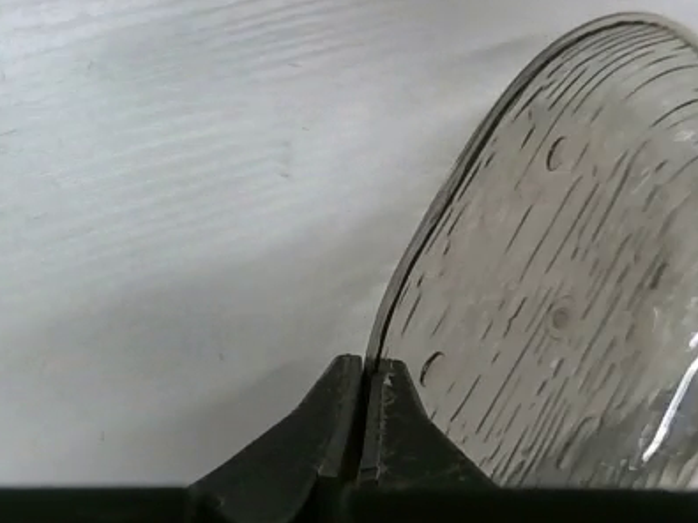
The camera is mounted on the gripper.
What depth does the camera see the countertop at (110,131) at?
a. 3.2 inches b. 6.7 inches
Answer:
b
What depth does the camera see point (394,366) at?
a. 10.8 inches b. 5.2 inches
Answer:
b
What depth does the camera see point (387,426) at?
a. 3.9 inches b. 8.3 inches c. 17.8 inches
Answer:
a
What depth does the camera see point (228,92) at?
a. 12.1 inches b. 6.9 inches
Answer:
b
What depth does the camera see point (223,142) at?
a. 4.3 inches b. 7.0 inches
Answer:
b
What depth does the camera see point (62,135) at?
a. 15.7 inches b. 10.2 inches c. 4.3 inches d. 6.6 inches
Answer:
d
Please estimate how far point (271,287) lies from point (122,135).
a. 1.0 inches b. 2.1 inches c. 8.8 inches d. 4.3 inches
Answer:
b
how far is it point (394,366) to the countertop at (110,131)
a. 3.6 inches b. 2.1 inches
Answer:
a
